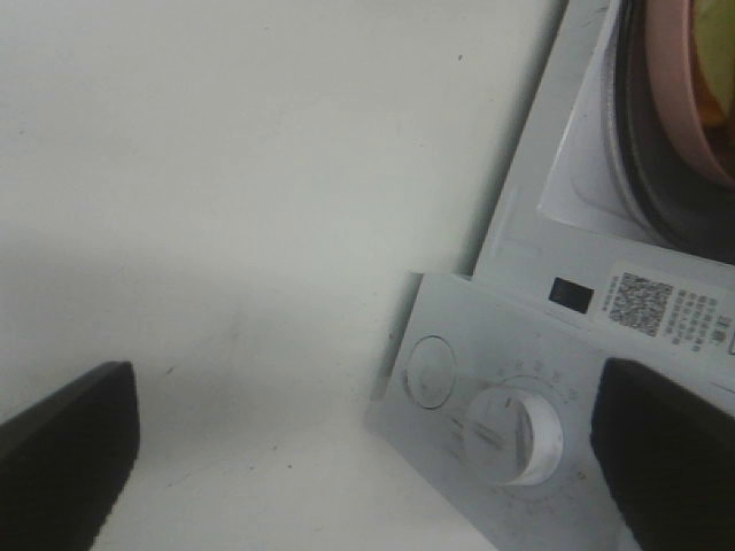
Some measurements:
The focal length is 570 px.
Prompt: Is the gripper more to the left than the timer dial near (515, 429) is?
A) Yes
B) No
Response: A

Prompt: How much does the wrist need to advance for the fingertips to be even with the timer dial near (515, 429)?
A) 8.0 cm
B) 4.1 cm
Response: A

